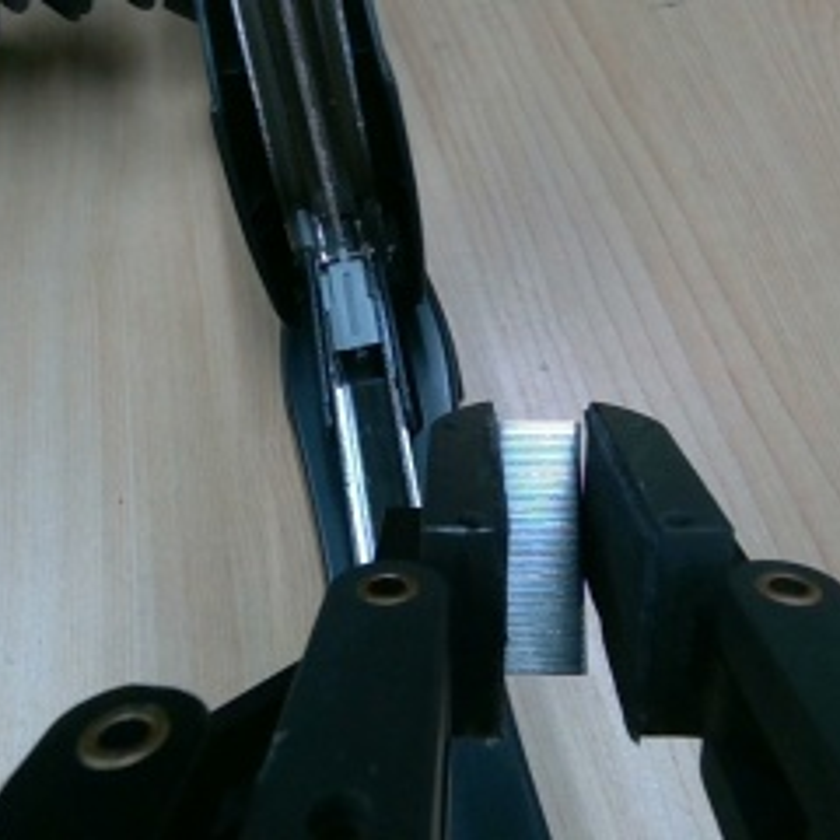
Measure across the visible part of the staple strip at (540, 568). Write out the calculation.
True span: about 3.4 cm
Endpoints: (538, 420), (543, 672)
Apparent span = sqrt((543 - 538)^2 + (672 - 420)^2) = 252 px
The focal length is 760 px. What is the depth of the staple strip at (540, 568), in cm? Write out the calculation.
Depth = focal length * true span / apparent span = 760 * 3.4 / 252 = 10.3 cm
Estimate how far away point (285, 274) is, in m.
0.212
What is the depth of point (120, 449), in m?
0.236
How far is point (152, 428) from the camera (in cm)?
23.9
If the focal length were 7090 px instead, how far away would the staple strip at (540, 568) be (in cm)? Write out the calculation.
Depth = focal length * true span / apparent span = 7090 * 3.4 / 252 = 95.7 cm
